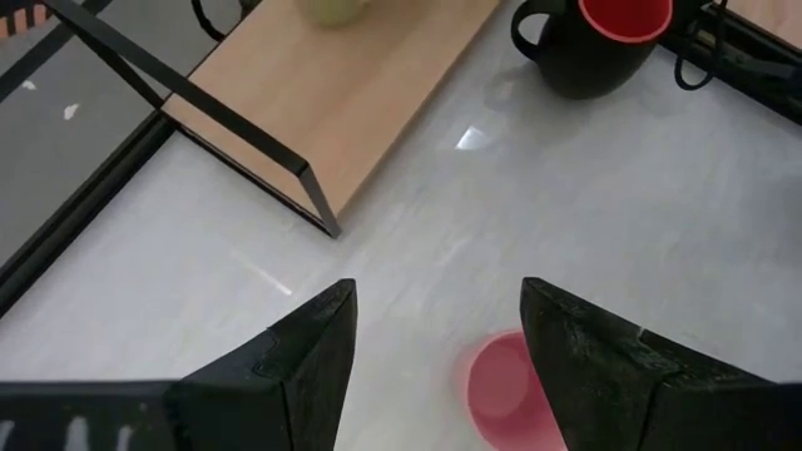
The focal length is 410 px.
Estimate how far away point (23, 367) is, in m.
0.356
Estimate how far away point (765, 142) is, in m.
0.456
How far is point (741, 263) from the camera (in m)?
0.419
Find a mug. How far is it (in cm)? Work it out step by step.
Position in the image: (599, 35)
Endpoints: (518, 49), (652, 49)
Span in pixels = 652 - 518 = 134 px
True span: about 12.5 cm
Distance from the camera = focal length * true span / span in pixels = 410 * 12.5 / 134 = 38.2 cm
